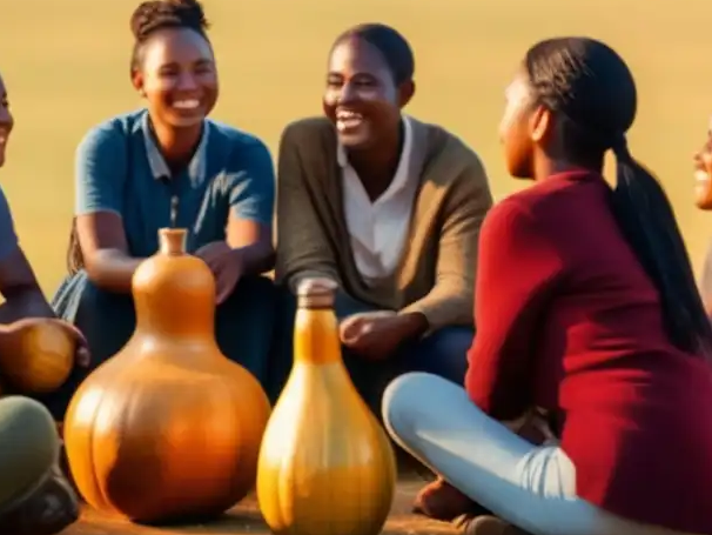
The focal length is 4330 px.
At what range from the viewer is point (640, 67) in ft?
186

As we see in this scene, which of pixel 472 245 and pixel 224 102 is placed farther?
pixel 224 102

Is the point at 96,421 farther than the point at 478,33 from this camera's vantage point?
No

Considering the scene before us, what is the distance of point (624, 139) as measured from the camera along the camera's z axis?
11.4m

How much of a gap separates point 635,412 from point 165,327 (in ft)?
5.42

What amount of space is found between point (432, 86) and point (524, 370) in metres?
39.3

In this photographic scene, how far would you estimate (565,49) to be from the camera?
11298 mm

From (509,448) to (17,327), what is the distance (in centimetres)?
204

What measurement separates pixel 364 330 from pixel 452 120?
28.0 meters

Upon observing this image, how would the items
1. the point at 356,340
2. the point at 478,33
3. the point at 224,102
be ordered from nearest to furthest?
1. the point at 356,340
2. the point at 224,102
3. the point at 478,33

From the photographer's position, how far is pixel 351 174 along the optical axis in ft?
45.1

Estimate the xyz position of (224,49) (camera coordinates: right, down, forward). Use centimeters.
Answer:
(-196, -325, 6486)

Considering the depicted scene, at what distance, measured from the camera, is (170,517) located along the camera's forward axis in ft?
40.1

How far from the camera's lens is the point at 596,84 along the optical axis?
1125 cm

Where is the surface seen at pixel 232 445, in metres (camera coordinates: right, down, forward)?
(-0.34, 0.49, 12.06)

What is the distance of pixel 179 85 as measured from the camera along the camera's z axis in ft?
44.3

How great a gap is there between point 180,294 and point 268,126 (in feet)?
89.1

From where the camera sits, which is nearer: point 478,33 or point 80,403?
point 80,403

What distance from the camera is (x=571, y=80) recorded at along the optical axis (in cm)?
1125

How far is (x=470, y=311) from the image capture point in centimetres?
1332

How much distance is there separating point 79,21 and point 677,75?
26526 millimetres

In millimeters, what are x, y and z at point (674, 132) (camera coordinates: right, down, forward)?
(2885, -1222, 39223)

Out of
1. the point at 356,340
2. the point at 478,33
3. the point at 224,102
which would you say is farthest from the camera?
the point at 478,33
